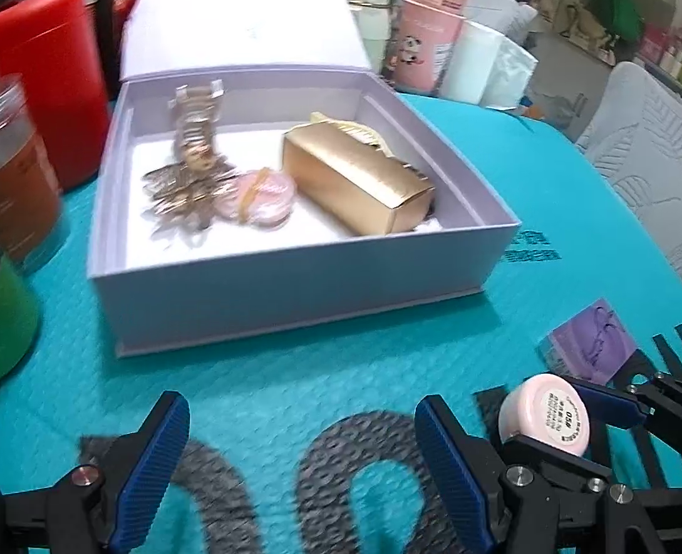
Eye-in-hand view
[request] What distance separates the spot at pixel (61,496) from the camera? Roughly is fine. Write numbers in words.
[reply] five centimetres
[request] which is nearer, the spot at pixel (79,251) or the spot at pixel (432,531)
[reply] the spot at pixel (432,531)
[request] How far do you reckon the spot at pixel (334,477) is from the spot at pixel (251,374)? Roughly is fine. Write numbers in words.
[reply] six centimetres
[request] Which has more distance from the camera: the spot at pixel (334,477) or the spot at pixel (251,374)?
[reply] the spot at pixel (251,374)
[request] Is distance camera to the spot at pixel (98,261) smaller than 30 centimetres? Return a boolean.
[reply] true
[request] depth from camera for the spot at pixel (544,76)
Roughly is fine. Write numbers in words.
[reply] one hundred eighty-five centimetres
